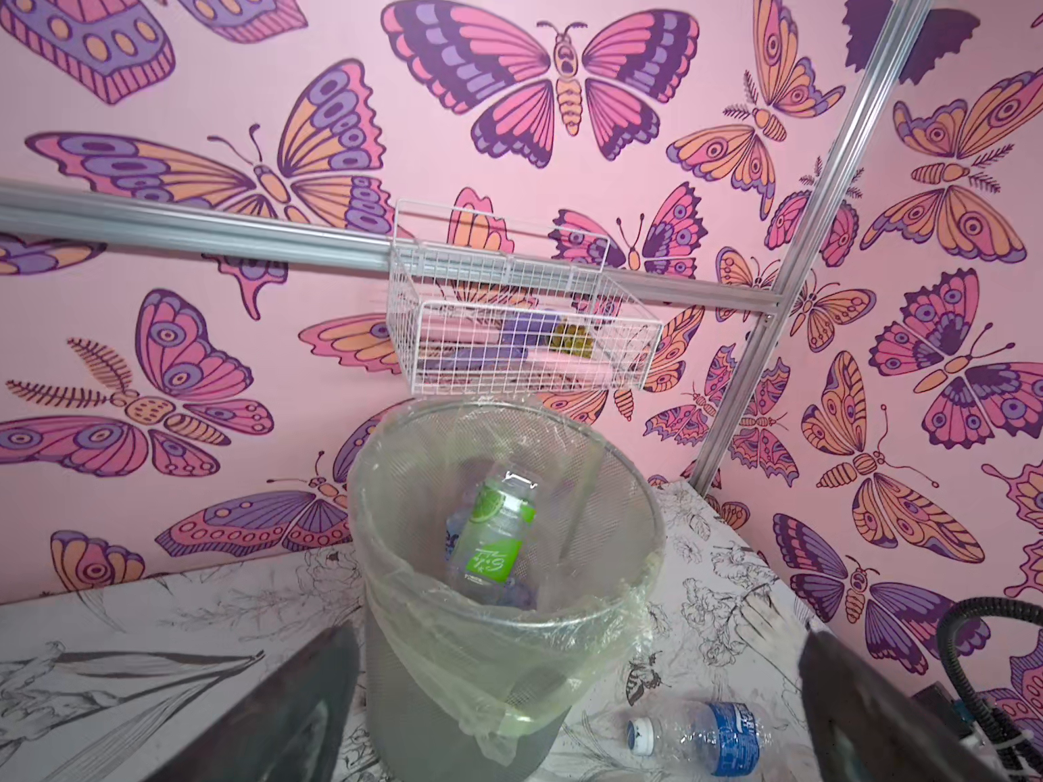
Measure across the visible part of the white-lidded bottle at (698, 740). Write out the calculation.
Physical size ≈ 7.3 cm
Edge pixels: (697, 770), (701, 702)
Apparent size = √((701 - 697)² + (770 - 702)²) = 68 px
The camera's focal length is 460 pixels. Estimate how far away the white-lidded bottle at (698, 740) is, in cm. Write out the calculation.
Distance from the camera = focal length · physical size / apparent size = 460 · 7.3 / 68 = 49.4 cm
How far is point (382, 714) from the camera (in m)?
0.40
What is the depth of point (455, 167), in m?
0.50
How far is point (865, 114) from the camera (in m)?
0.71
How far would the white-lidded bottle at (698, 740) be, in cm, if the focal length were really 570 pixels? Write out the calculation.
Distance from the camera = focal length · physical size / apparent size = 570 · 7.3 / 68 = 61.2 cm
